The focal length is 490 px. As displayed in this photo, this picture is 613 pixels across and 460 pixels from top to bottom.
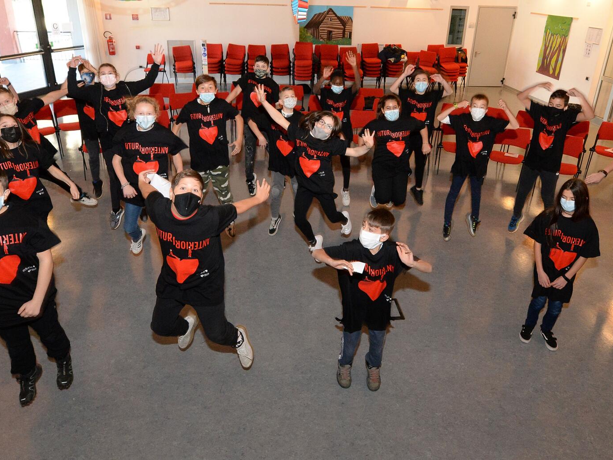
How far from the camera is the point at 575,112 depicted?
4983mm

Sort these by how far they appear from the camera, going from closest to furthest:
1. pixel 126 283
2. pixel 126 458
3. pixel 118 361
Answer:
1. pixel 126 458
2. pixel 118 361
3. pixel 126 283

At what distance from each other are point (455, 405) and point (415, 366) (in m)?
0.45

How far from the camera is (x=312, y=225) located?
236 inches

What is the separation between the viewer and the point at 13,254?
9.63 feet

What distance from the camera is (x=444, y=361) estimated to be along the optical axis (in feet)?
12.3

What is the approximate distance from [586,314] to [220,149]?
397cm

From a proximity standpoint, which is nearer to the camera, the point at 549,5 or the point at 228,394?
the point at 228,394

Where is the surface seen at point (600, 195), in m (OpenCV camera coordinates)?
(4.25, -0.49, 6.95)

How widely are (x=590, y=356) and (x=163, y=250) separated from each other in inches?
131

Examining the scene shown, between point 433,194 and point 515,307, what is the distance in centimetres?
283

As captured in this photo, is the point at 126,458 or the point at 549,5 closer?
the point at 126,458

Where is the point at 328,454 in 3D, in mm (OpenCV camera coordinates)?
(137, 1369, 3016)

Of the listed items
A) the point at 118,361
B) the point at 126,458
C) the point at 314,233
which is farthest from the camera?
the point at 314,233

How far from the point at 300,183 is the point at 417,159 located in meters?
2.41

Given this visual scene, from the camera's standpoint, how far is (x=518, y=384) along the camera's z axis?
354 centimetres

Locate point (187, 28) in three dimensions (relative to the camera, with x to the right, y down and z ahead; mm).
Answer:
(-3099, -5285, 13148)

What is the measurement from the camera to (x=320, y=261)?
2886mm

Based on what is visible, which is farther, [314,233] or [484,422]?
[314,233]

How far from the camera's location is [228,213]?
3.11m

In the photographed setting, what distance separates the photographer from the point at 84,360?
3.78m

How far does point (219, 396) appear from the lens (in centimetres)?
344

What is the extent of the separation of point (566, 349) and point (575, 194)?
1.35m
